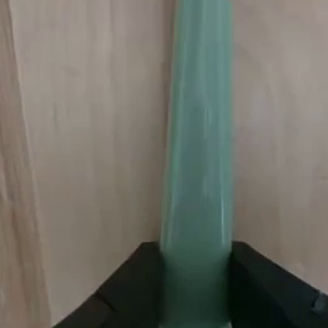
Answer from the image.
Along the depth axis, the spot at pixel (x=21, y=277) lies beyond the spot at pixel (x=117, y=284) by 1.0 inches.
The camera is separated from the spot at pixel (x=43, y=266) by 4.0 inches.
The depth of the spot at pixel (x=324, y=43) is 3.9 inches.
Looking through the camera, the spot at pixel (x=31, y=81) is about 3.8 inches away.
